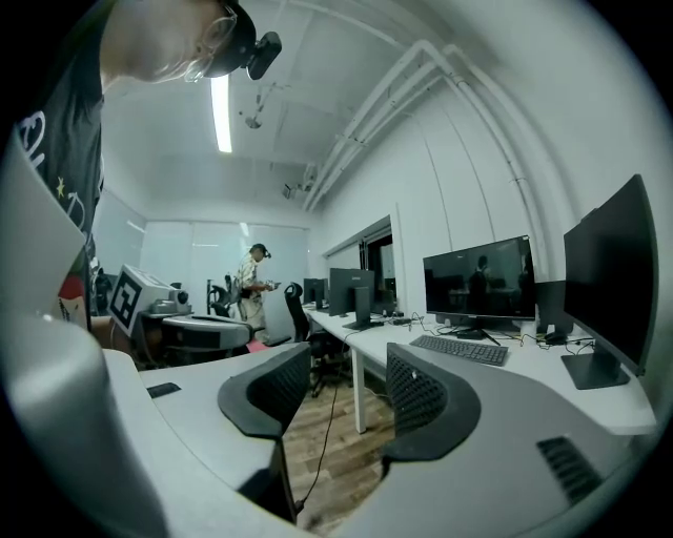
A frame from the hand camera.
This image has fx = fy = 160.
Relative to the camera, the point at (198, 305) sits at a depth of 2.3 m.
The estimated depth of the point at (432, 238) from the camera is 1.2 m.
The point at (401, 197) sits 1.4 m from the camera.
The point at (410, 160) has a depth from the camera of 1.3 m.
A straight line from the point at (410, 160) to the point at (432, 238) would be 0.8 m long.
